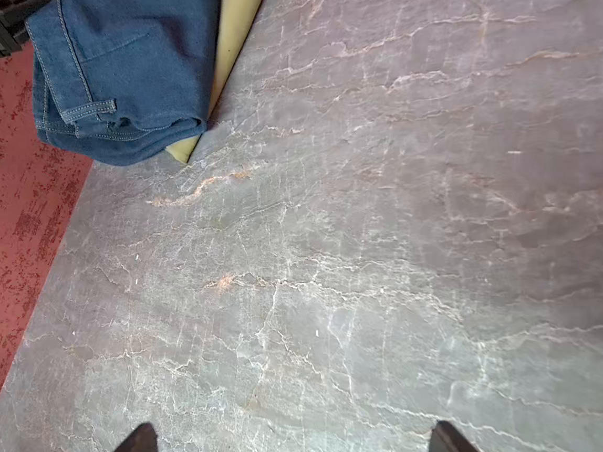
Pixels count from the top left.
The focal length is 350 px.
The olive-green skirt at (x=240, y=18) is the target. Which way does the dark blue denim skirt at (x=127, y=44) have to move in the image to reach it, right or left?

right

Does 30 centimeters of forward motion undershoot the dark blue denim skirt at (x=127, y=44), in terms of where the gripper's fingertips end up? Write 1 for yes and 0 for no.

1

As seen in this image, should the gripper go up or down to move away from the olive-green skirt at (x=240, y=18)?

down

